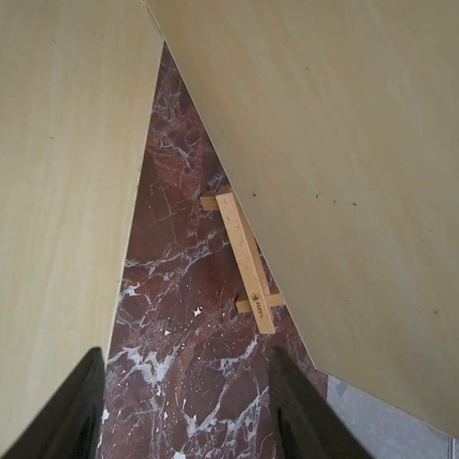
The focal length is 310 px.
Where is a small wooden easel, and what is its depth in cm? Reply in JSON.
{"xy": [245, 258], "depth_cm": 37.0}
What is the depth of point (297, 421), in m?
0.07
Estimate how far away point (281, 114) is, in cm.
23.9
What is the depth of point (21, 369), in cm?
19.0
